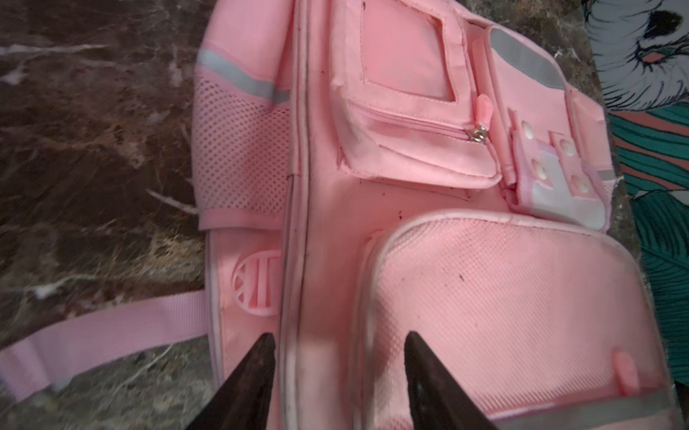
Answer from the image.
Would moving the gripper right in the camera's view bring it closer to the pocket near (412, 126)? Yes
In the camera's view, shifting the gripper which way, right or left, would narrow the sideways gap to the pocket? Right
